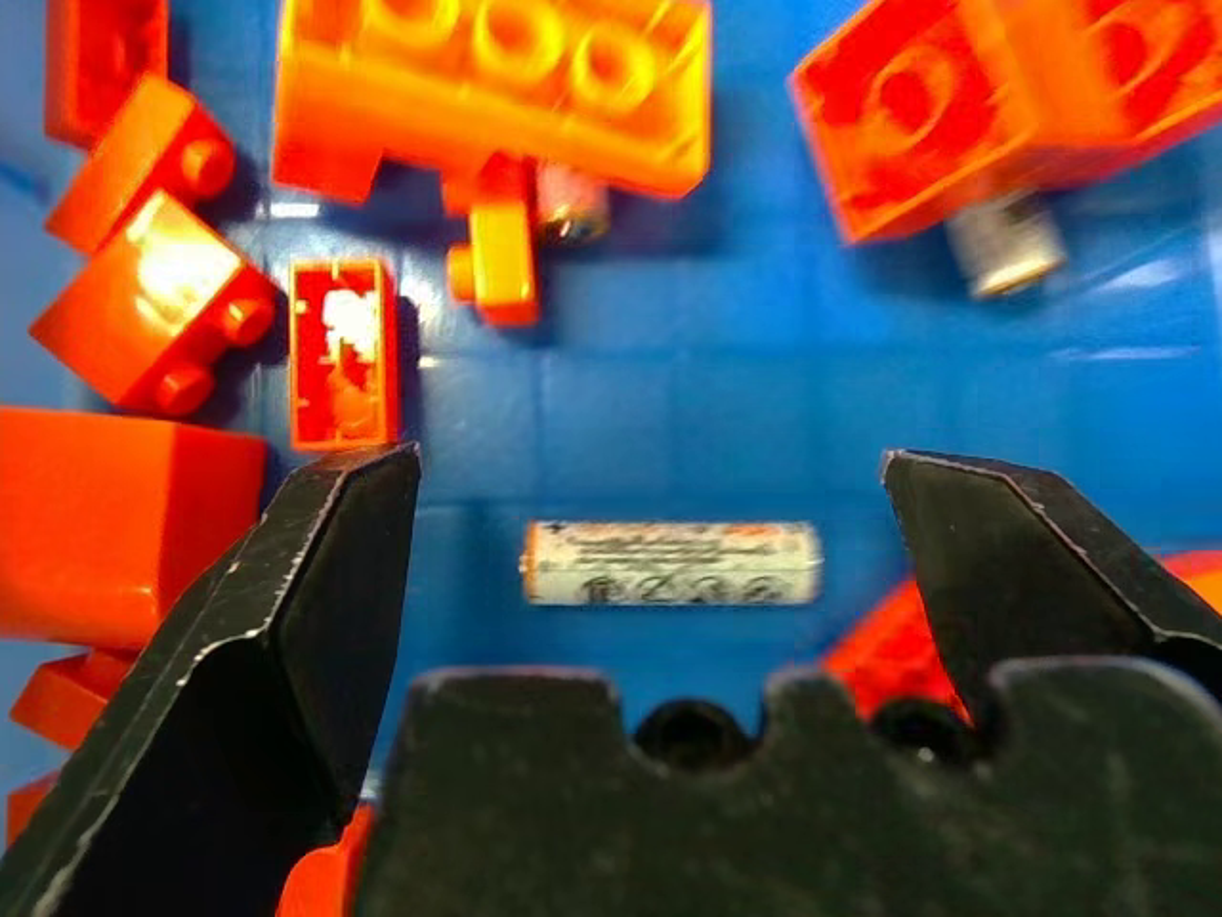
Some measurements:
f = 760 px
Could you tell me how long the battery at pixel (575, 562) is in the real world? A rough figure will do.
2 inches
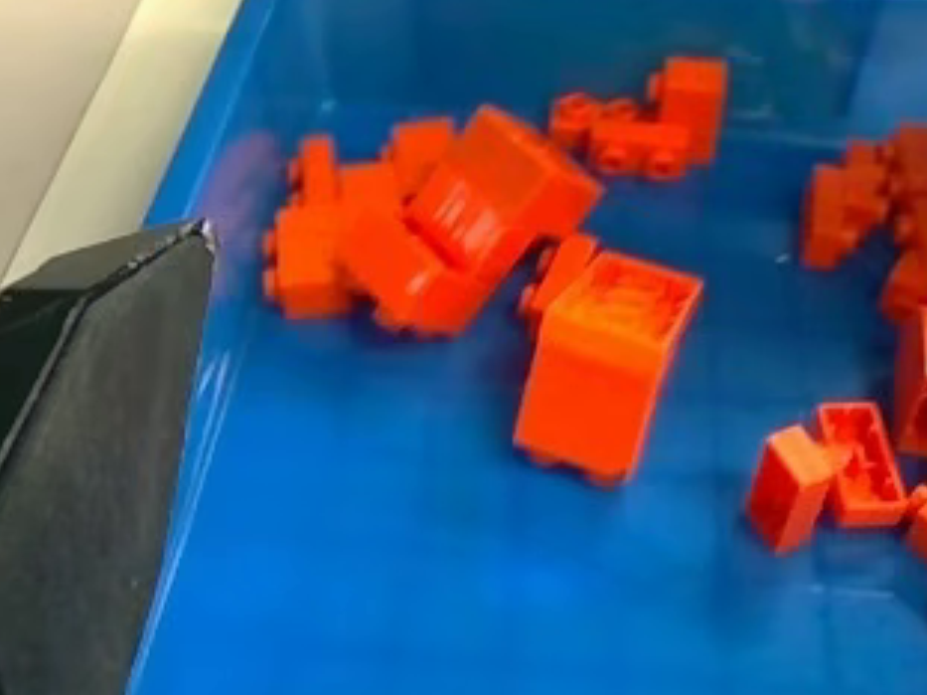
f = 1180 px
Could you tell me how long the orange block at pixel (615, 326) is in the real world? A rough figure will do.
2 inches
